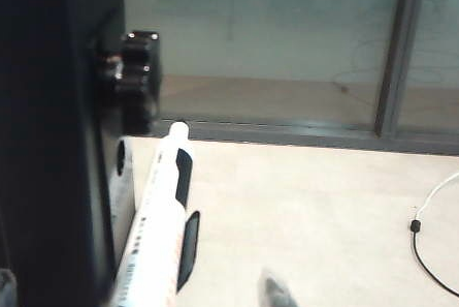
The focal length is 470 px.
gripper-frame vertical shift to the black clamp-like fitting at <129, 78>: up: 3.7 centimetres
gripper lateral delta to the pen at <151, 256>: right: 0.1 centimetres
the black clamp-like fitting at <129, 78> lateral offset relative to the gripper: left: 0.2 centimetres
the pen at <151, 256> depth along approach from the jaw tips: 1.7 centimetres
